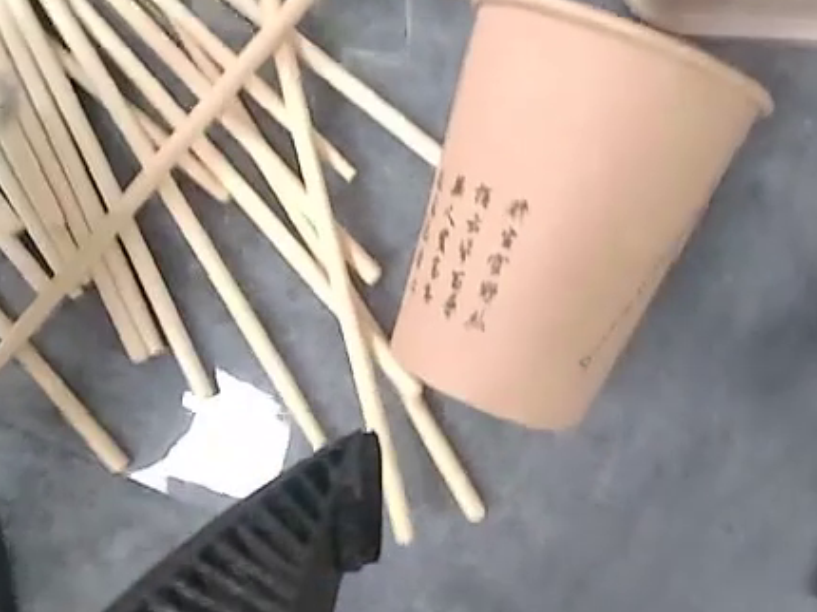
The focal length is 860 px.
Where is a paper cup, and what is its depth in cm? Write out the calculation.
Pixel: (597, 132)
Endpoints: (501, 417), (632, 24)
Apparent size = √((632 − 501)² + (417 − 24)²) = 414 px
True size ≈ 8.7 cm
Distance from the camera = focal length × true size ÷ apparent size = 860 × 8.7 ÷ 414 = 18.1 cm
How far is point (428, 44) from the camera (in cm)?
24.5
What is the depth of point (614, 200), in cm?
18.0
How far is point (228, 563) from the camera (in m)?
0.099
